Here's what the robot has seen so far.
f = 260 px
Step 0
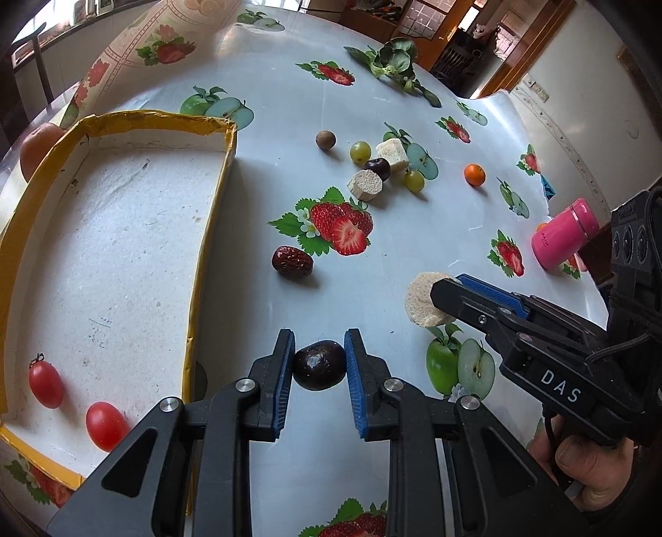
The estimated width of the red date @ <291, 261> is 3.0 centimeters.
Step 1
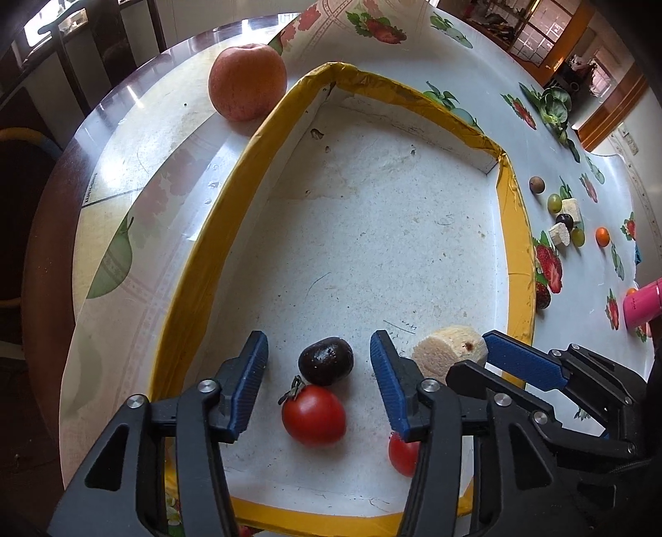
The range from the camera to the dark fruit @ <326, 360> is 11.3 centimeters.
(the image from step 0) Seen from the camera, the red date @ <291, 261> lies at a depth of 17.6 centimeters.
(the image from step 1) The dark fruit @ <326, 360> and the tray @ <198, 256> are 7.2 centimeters apart.
